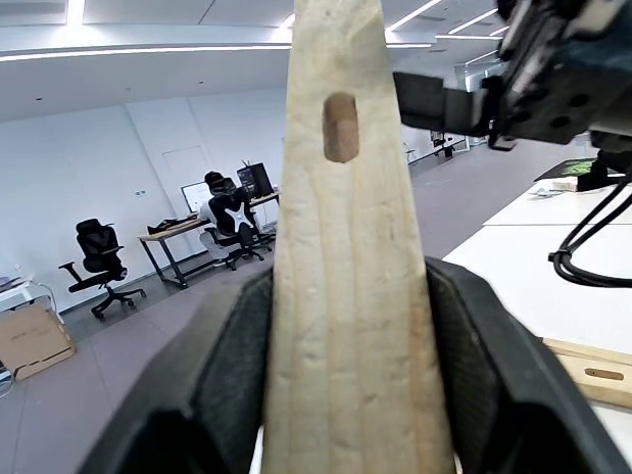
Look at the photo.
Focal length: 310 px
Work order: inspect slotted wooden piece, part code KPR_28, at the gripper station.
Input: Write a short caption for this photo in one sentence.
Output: A dark gripper holds a pale wooden piece with an oval slot in a bright, white-walled room.
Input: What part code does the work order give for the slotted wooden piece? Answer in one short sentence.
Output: The part code is KPR_28.
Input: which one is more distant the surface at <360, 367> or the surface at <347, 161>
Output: the surface at <347, 161>
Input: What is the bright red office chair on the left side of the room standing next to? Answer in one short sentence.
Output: The office chair on the left is black, not red, and it stands near a wooden-topped desk.
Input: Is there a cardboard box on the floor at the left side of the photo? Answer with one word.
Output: Yes
